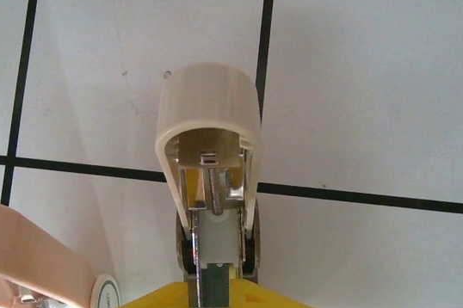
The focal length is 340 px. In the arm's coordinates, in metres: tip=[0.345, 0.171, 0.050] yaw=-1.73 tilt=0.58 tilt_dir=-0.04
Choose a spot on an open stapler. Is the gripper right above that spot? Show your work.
Open stapler: at (209, 138)
Going straight down, the gripper lands at: (211, 287)
Gap right in the picture ≈ 0.003 m
Gap up in the picture ≈ 0.039 m
Picture right, in the arm's axes = (cos(yaw), sin(yaw)) = (cos(-1.73), sin(-1.73)) = (-0.159, -0.987)
Picture up, in the arm's axes = (-sin(yaw), cos(yaw)) = (0.987, -0.159)
Move = gap right × picture right + gap up × picture up = 0.003 × (-0.159, -0.987) + 0.039 × (0.987, -0.159) = (0.038, -0.009) m
New position = tip + move = (0.345, 0.171) + (0.038, -0.009) = (0.383, 0.162) m
Length of the move = √(0.038² + (-0.009)²) = 0.039 m
Lined up (within 0.02 m)? 0.039 ≥ 0.02, so no
